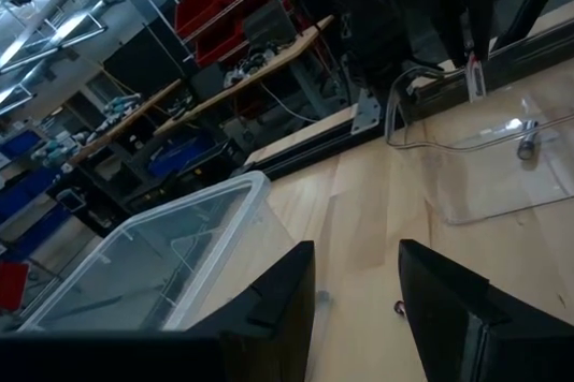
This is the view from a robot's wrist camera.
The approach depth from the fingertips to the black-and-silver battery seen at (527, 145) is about 26.5 cm.
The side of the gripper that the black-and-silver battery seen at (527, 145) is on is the right.
